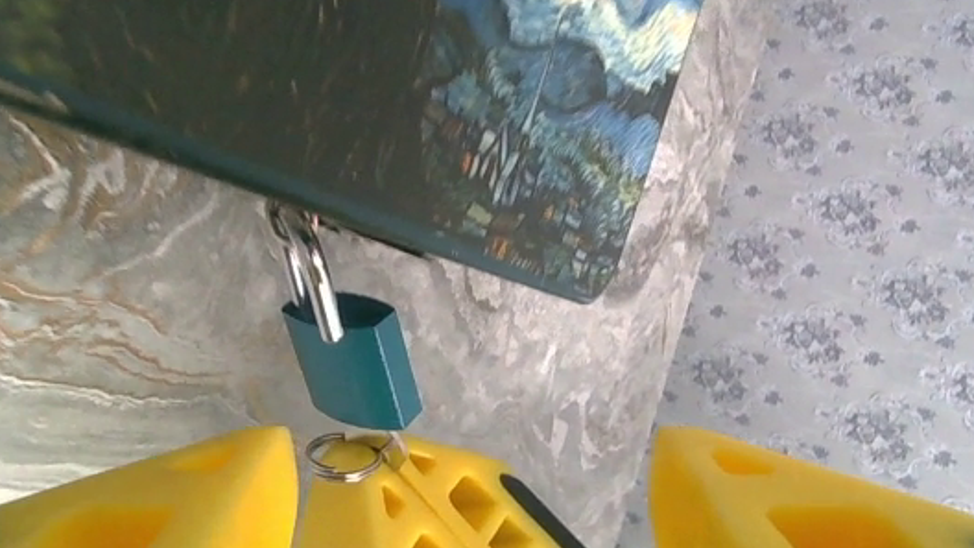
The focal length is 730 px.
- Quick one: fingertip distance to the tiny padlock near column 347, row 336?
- Approximately 4.7 cm.
